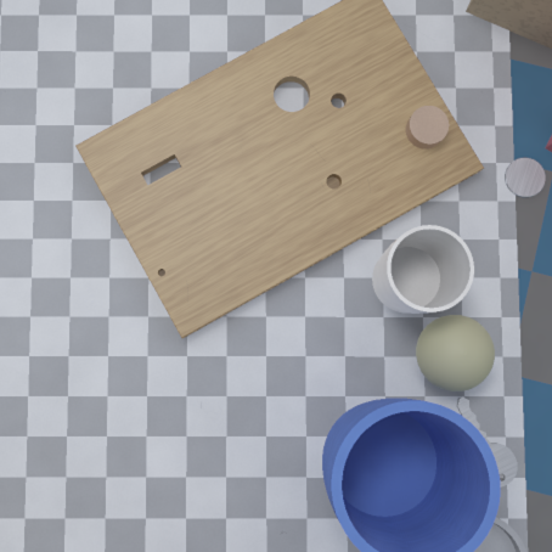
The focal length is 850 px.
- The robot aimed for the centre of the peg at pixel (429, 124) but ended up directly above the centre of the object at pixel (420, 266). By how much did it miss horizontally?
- 82 millimetres
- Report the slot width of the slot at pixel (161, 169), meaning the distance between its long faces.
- 8 millimetres
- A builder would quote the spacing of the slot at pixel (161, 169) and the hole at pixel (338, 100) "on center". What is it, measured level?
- 105 millimetres
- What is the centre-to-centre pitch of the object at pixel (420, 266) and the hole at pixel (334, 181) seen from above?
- 66 millimetres
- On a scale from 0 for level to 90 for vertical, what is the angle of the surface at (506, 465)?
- 0°
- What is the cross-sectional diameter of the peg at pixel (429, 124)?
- 21 millimetres
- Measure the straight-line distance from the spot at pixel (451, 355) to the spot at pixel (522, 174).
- 118 millimetres
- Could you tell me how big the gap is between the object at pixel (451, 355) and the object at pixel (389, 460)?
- 14 millimetres
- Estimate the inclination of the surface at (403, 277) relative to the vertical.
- 90°
